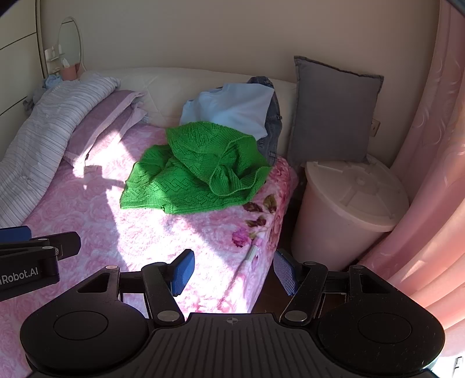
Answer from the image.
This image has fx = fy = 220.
Please work out how wide the green knitted sweater at pixel [209, 167] is.
1) 0.197 meters
2) 0.296 meters
3) 0.446 meters
4) 0.131 meters

2)

i need the depth for the light blue garment at pixel [238, 105]
1) 0.704 meters
2) 0.493 meters

1)

Checking: how far is the green knitted sweater at pixel [209, 167] from my camera right now?
1) 0.416 meters
2) 1.147 meters
3) 0.691 meters
4) 0.251 meters

3)

